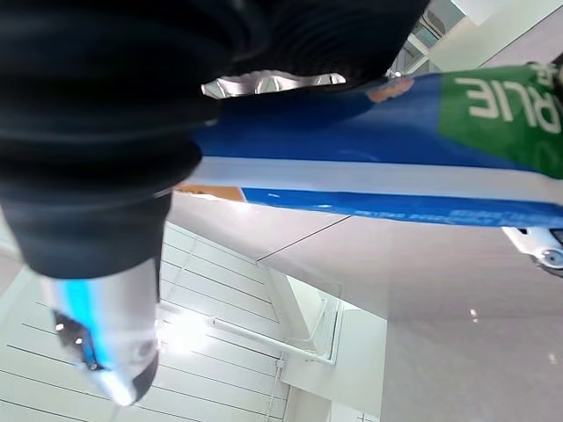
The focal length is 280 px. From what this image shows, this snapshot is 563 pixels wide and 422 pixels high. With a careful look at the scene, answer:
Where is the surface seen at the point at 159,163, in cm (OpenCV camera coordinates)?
(-2.5, -1.4, 6.3)

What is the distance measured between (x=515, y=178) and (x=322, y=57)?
66 mm

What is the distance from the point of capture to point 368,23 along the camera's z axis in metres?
0.06

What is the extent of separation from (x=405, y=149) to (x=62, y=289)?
0.09 metres

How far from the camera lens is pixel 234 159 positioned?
8.7 centimetres

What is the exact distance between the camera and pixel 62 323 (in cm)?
6.9

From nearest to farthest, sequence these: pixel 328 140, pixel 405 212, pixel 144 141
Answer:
pixel 144 141, pixel 328 140, pixel 405 212

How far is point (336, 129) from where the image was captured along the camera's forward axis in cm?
8.0

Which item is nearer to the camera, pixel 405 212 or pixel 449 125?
pixel 449 125

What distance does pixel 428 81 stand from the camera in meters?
0.08

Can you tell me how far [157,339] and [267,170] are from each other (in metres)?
0.06

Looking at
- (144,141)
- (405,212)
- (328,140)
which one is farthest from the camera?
(405,212)

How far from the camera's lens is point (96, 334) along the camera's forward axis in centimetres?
7.0

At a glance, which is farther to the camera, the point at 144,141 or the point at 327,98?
the point at 327,98

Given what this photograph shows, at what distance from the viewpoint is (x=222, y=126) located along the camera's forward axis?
0.09m

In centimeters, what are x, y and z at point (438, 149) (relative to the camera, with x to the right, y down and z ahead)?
(4.6, -2.0, 7.5)

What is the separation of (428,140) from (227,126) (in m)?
0.06

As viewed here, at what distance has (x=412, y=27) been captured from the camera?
6.7 cm

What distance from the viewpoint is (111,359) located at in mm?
75

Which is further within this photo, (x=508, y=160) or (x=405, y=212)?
(x=405, y=212)

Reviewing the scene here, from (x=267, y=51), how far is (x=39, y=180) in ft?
0.20

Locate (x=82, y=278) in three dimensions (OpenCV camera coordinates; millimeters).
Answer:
(-44, 13, 66)

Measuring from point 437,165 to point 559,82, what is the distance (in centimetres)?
4.9
